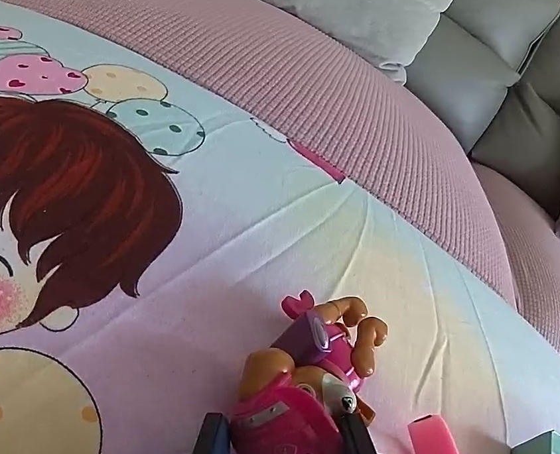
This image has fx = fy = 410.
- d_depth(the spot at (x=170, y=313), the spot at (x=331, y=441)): 4.3 cm
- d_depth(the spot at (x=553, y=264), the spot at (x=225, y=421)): 42.6 cm
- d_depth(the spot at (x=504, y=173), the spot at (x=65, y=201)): 67.4 cm
